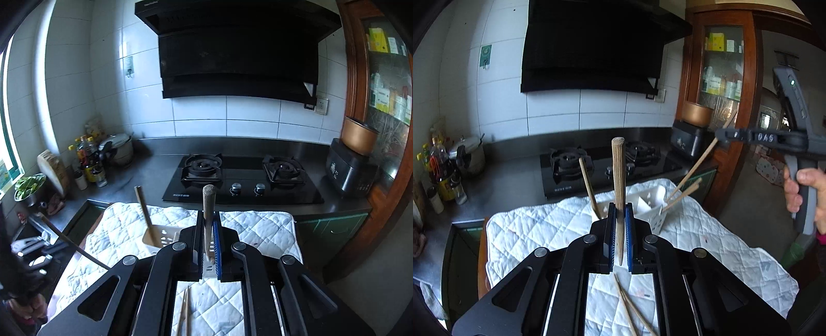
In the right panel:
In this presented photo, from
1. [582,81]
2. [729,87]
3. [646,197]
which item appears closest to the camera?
[646,197]

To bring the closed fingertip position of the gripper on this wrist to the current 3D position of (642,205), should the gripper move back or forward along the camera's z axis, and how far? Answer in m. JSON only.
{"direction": "forward", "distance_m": 0.253}

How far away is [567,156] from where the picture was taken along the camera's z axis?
2.585 ft

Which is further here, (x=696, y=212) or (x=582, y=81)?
(x=582, y=81)

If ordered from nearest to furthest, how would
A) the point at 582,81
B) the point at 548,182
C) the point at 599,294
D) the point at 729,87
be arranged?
the point at 599,294
the point at 548,182
the point at 582,81
the point at 729,87

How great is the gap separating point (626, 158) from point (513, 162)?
67.1cm

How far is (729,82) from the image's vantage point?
860mm

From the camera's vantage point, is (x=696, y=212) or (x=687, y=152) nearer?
(x=696, y=212)

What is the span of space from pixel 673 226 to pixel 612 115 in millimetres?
833

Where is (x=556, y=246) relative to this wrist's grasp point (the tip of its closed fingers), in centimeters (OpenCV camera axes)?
(-17.1, 17.2, 22.7)

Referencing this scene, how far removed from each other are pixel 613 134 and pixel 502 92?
2.571 feet

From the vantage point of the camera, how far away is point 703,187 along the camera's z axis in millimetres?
1024

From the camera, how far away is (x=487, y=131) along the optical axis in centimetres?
67.8

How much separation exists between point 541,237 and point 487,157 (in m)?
0.718

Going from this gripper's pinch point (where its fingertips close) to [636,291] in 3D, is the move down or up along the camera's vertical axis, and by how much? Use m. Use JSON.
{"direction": "down", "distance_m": 0.239}

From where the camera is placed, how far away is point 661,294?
0.046m

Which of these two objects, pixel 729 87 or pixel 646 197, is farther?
pixel 729 87

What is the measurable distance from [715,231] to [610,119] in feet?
2.996

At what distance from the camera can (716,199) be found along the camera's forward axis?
1.097 meters

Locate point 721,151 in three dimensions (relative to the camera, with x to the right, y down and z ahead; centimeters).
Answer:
(74.0, -11.2, 100.4)

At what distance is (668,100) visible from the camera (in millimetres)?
1214

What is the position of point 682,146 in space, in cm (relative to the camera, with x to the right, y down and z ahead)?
(40.4, -13.8, 100.9)

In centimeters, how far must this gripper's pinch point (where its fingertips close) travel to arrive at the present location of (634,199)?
25.5

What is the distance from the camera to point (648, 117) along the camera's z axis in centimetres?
120.3

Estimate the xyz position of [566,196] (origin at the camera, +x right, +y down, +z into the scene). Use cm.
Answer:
(-20.6, 11.2, 57.3)

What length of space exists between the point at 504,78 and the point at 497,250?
0.845 meters

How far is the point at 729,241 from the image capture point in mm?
389
